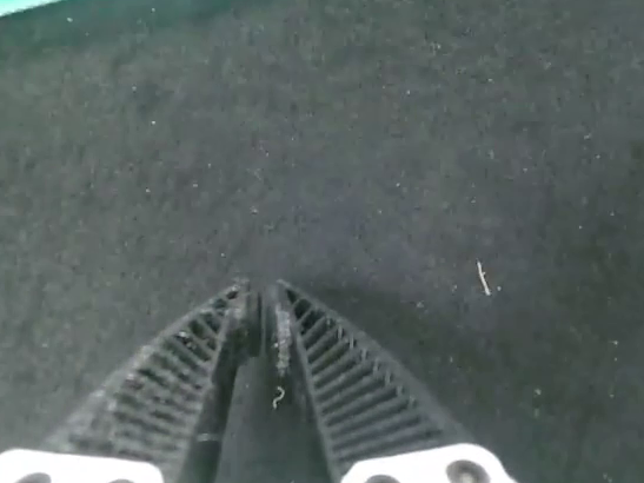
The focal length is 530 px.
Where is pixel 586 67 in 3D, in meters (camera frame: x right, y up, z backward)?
(0.077, 0.051, -0.159)

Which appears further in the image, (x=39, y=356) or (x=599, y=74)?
(x=599, y=74)

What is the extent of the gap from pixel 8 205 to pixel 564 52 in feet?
0.522

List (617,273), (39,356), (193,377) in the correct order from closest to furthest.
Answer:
(193,377) → (39,356) → (617,273)

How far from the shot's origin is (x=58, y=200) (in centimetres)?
13.4

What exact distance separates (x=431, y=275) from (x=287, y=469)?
0.061 m

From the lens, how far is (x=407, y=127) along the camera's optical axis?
15.0 centimetres

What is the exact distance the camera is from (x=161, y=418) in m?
0.085

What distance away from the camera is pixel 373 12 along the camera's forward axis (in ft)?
0.501

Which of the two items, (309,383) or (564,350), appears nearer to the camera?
(309,383)

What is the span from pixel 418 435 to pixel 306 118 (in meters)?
0.091

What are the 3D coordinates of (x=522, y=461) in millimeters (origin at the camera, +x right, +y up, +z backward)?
(51, -56, -142)

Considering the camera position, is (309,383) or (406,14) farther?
(406,14)

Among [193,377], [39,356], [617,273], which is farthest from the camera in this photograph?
[617,273]

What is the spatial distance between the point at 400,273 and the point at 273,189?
0.041m

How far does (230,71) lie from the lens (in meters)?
0.145

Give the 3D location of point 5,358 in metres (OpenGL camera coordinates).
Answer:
(-0.077, -0.028, -0.128)

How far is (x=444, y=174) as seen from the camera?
14.9 centimetres

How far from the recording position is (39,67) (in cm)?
13.7

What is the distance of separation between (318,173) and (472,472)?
3.40 inches

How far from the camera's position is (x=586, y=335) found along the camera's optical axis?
149 millimetres

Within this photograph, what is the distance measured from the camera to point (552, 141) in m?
0.155

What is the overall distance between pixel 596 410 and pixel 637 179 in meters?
0.066
